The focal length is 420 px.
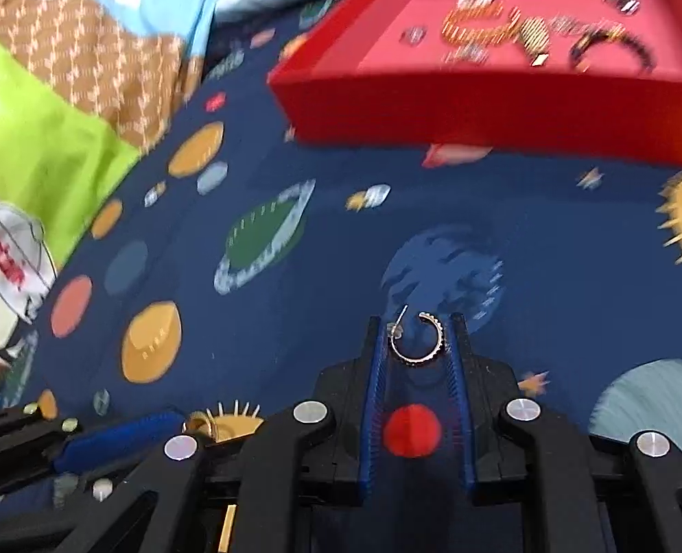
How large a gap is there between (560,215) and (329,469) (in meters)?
0.142

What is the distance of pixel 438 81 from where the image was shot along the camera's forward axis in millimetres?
167

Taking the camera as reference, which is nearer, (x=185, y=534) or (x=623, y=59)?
(x=185, y=534)

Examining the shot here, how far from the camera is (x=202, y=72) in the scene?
0.440 metres

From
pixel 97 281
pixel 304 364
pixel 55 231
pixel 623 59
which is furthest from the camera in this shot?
pixel 55 231

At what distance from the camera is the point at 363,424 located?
0.082 meters

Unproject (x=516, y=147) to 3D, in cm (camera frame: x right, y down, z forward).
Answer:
(8.3, -6.1, 18.3)

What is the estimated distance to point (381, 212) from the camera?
19.9 centimetres

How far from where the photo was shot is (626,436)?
0.109 meters

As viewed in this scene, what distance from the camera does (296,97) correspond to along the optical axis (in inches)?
8.45

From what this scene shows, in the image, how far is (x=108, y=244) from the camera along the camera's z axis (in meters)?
0.283

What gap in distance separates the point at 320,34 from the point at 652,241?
22.4 centimetres

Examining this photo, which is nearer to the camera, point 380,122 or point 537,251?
point 537,251

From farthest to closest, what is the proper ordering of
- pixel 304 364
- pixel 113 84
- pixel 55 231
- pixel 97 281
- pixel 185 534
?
pixel 113 84 → pixel 55 231 → pixel 97 281 → pixel 304 364 → pixel 185 534

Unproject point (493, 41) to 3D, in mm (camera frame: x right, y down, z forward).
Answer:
(100, -160, 244)

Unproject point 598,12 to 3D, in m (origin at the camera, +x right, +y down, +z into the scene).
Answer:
(0.187, -0.197, 0.229)

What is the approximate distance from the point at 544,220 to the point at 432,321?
0.209ft

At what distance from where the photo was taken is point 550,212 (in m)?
0.162

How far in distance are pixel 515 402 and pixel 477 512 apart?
66 mm

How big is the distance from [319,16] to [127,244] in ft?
0.971

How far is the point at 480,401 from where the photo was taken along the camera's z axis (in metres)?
0.085

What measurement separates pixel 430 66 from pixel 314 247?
0.326 ft
